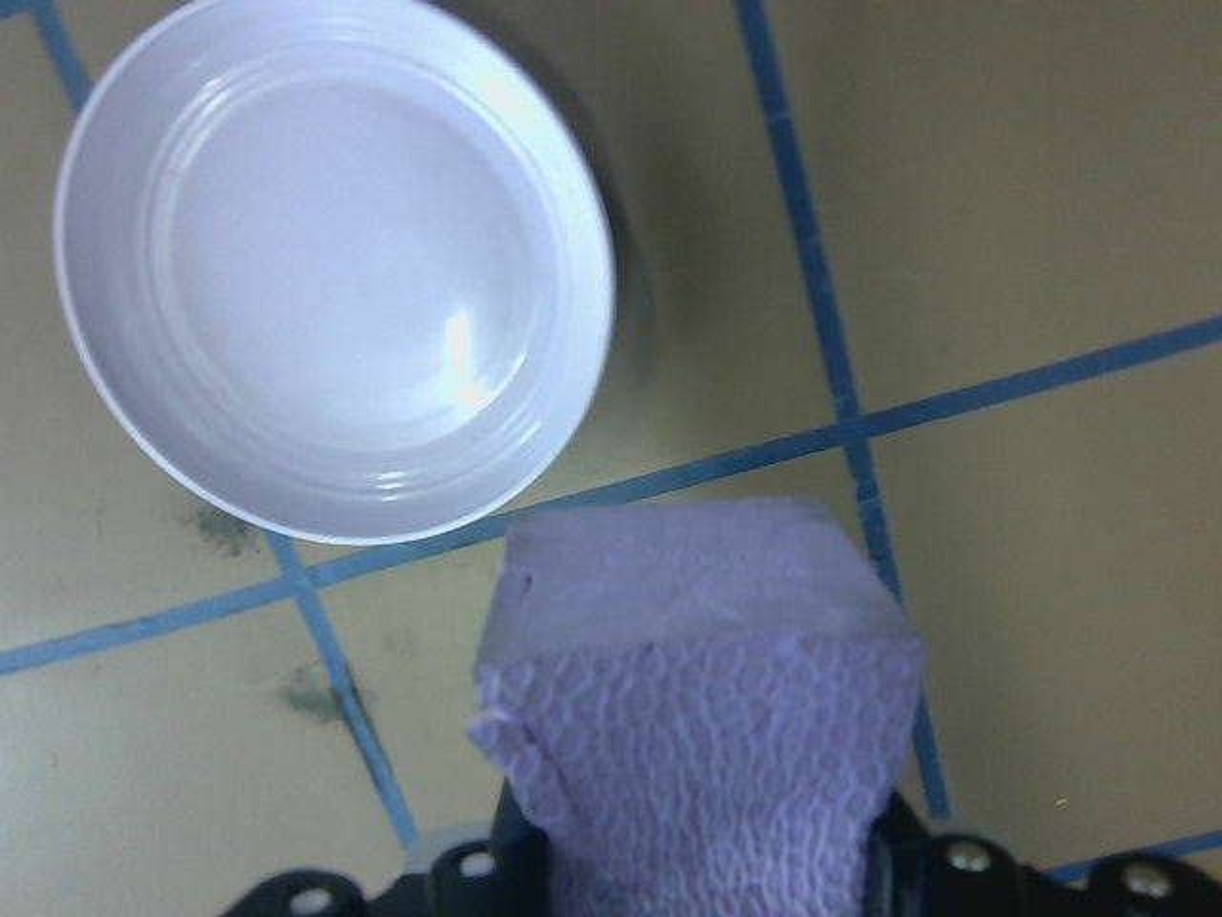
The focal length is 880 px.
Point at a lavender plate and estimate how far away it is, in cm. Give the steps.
Position in the image: (325, 268)
Endpoints: (56, 273), (613, 273)
Size in the image = 613 - 56 = 557 px
True size ~ 20.0 cm
Distance from the camera = focal length * true size / size in the image = 880 * 20.0 / 557 = 31.6 cm
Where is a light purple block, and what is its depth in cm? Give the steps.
Position in the image: (705, 728)
Endpoints: (478, 707), (917, 707)
Size in the image = 917 - 478 = 439 px
True size ~ 6.3 cm
Distance from the camera = focal length * true size / size in the image = 880 * 6.3 / 439 = 12.6 cm
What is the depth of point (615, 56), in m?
0.314
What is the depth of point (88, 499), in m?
0.367
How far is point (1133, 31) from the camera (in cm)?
30.8
